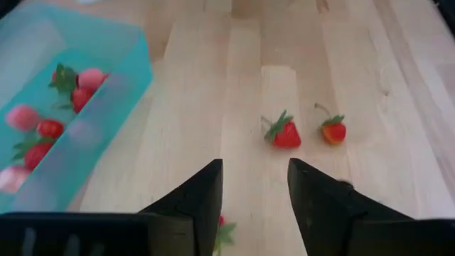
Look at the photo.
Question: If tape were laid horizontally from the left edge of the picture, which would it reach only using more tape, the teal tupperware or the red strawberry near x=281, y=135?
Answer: the red strawberry

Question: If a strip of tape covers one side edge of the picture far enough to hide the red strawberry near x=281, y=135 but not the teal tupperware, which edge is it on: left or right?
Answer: right

